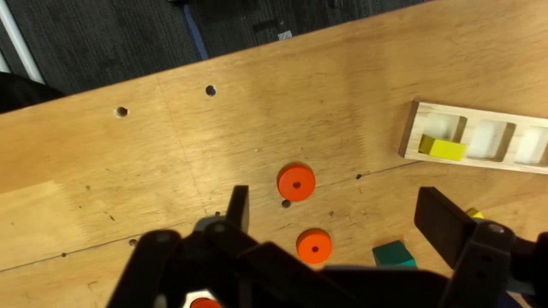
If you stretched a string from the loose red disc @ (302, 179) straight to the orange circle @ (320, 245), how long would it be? About 7.7 cm.
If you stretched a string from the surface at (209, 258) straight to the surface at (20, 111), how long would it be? About 26.4 cm.
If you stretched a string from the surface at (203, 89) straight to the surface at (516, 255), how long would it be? About 24.3 cm.
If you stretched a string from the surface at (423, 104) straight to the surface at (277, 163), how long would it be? About 14.4 cm.
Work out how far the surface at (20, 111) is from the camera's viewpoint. About 27.2 cm.
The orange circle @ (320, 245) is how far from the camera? About 32.5 cm.
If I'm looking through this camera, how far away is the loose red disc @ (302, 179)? About 30.0 cm.
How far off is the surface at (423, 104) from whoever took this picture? About 28.4 cm.
